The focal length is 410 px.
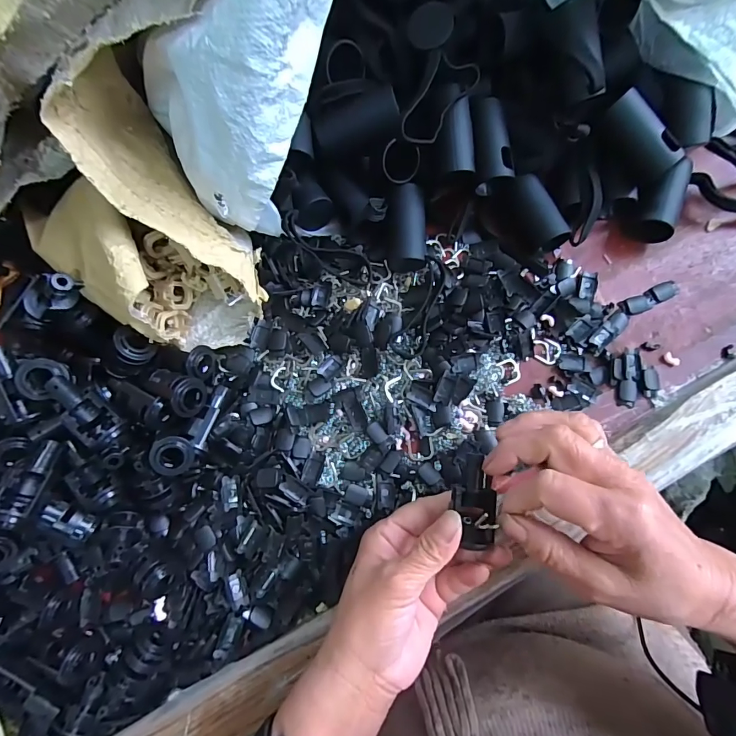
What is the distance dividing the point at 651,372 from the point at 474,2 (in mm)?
306

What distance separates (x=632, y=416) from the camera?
308mm

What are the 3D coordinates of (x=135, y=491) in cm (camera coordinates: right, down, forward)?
(-15.9, 8.4, 27.8)

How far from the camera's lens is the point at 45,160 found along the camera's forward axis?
10.29 inches

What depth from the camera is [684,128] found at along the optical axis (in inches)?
11.89

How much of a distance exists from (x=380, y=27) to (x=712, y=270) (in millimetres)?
311

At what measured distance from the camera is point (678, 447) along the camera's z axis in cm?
28.8

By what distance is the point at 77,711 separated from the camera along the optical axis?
264 millimetres

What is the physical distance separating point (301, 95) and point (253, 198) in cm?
6.5

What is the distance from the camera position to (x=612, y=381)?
31.0 centimetres

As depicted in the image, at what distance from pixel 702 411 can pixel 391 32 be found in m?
0.341

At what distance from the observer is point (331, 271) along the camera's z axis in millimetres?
321

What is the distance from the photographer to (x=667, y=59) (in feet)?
0.939

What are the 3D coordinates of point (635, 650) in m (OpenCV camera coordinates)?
(0.222, 0.235, 0.338)

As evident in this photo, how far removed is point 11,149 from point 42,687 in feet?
1.164

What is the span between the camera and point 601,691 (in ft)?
0.928

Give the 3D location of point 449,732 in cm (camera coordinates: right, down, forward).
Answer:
(5.5, 24.6, 27.5)

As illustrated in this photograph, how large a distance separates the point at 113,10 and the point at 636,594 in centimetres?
38.6

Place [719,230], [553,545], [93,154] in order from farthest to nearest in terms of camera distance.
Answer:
1. [719,230]
2. [93,154]
3. [553,545]

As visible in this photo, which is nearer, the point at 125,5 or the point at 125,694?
the point at 125,5

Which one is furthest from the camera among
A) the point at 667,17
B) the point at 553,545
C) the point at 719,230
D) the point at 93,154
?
the point at 719,230

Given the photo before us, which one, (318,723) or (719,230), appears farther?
(719,230)

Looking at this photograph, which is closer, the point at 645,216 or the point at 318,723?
the point at 318,723
